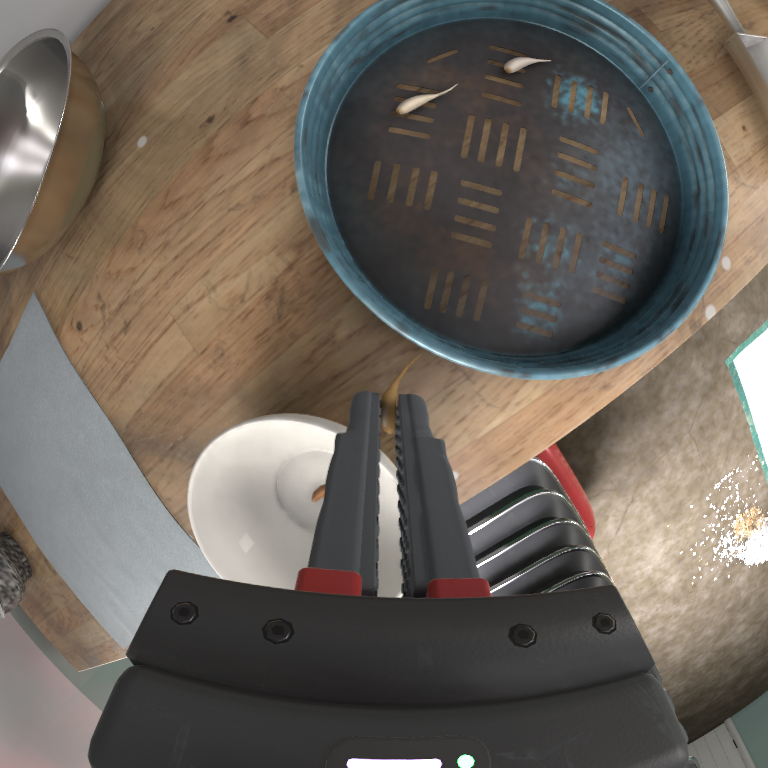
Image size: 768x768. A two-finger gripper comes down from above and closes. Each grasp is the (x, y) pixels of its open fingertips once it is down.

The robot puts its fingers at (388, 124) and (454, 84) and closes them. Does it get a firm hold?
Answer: Yes

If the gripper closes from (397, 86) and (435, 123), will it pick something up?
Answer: Yes

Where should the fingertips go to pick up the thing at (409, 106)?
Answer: [[410, 91], [424, 122]]

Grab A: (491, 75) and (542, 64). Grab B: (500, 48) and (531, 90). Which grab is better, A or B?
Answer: B

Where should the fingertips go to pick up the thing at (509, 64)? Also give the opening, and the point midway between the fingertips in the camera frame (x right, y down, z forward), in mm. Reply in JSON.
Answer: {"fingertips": [[512, 49], [537, 80]], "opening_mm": 30, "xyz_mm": [97, -219, 200]}

